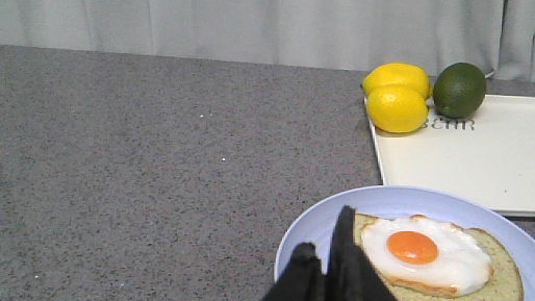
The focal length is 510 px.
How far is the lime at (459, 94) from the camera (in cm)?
66.8
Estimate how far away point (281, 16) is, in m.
0.751
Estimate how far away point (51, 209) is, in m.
0.465
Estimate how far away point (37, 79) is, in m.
0.683
